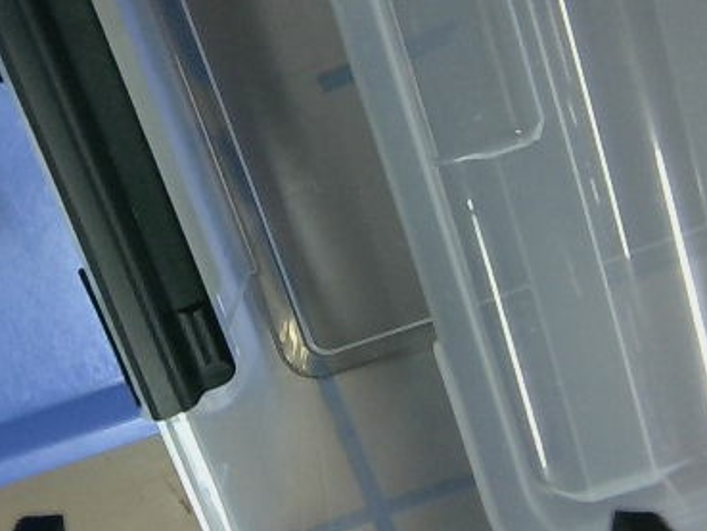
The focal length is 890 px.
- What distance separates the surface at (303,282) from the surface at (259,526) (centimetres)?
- approximately 16.0 cm
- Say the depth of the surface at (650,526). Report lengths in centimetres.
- approximately 14.4 cm
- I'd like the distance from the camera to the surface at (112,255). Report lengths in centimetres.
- approximately 28.4 cm
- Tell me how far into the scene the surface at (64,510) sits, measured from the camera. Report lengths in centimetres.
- approximately 50.2 cm
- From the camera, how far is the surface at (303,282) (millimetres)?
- approximately 472 mm
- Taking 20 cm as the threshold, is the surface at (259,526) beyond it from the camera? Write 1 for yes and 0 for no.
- 1
